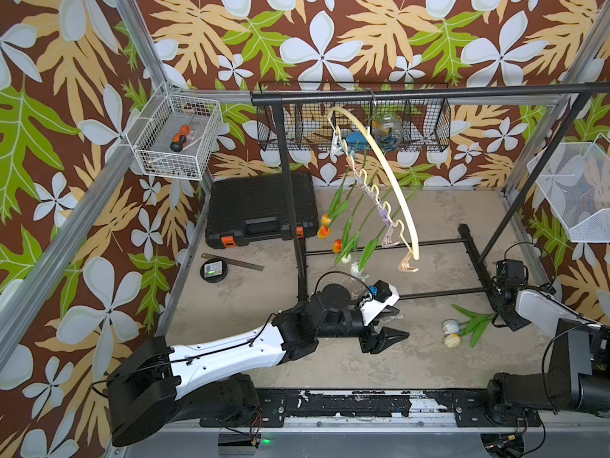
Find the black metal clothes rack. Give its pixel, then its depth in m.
(278, 99), 0.502 m
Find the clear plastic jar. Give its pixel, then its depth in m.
(389, 137), 0.979 m
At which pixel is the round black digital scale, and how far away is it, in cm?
(213, 271), 97.9 cm
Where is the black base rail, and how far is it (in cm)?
(315, 407), 76.8 cm
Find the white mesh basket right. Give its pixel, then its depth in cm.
(598, 195), 82.1 cm
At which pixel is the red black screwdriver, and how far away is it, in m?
(178, 143), 0.810 m
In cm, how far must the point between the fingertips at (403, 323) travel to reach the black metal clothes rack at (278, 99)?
51.7
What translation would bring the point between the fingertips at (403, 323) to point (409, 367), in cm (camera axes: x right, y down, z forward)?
4.2, 16.6, 14.4
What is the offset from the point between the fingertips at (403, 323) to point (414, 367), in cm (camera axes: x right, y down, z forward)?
5.6, 16.5, 14.3
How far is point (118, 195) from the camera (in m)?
0.755
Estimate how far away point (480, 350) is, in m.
0.852
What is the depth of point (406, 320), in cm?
90.2
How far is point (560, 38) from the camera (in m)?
0.839
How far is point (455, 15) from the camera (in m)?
0.795
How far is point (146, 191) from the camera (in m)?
0.869
